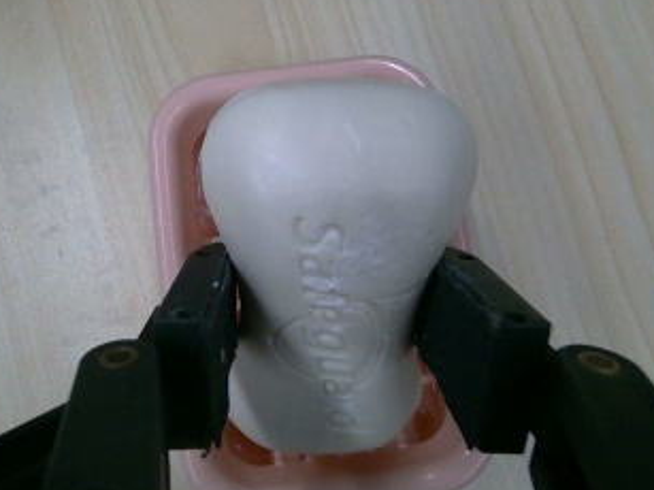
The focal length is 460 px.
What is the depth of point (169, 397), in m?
0.071
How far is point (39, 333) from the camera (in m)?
0.155
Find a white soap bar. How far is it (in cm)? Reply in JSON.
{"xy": [341, 158], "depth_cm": 7.4}
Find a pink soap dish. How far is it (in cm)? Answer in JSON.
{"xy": [422, 465], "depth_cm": 12.1}
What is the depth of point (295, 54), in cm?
16.7
